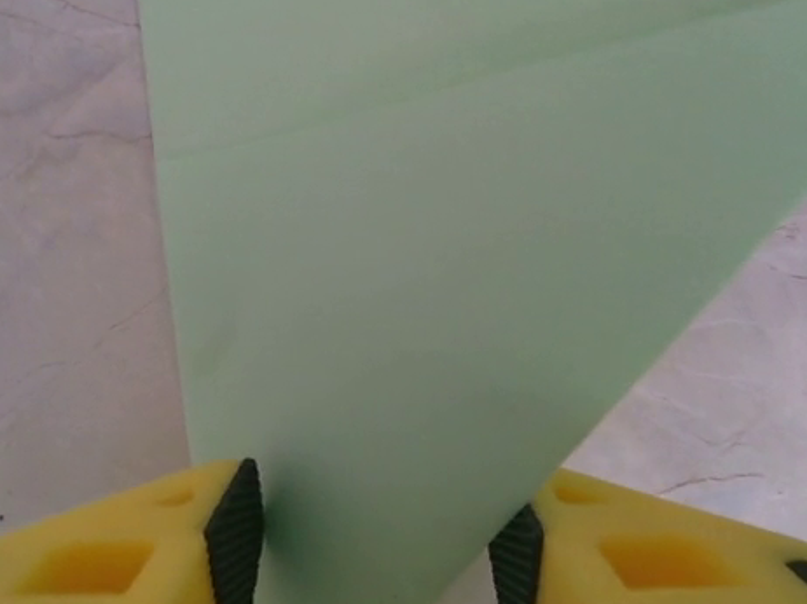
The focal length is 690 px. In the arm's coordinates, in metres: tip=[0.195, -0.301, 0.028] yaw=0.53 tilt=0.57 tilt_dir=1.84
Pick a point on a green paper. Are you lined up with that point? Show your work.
Green paper: pixel (495, 79)
Going straight down, the gripper lands at: (367, 488)
Offset right in the image: about 0.019 m
Offset up in the image: about 0.061 m
Image right, in the arm's axes = (cos(yaw), sin(yaw)) = (cos(0.53), sin(0.53)) = (0.863, 0.506)
Image up, in the arm's axes = (-sin(yaw), cos(yaw)) = (-0.506, 0.863)
Move = offset right * image right + offset up * image up = 0.019 * (0.863, 0.506) + 0.061 * (-0.506, 0.863) = (-0.014, 0.062) m
Target = tip + move = (0.195, -0.301) + (-0.014, 0.062) = (0.181, -0.239) m
Distance to move = sqrt((-0.014)^2 + 0.062^2) = 0.064 m
Lined up (within 0.02 m)? 0.064 >= 0.02, so no
